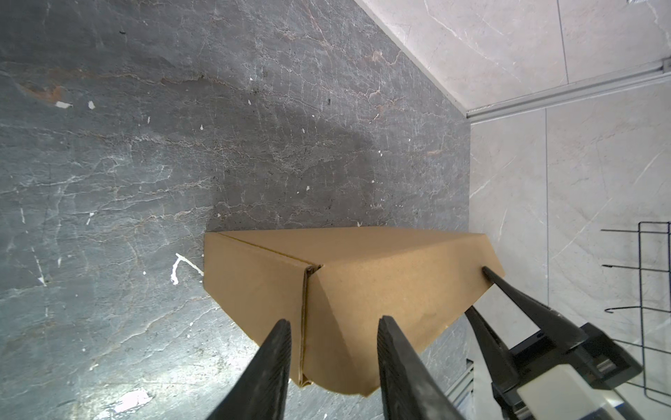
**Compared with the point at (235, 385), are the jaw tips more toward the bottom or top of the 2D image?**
Top.

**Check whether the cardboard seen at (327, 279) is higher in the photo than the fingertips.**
Yes.

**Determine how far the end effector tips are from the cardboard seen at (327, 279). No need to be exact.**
2 cm.

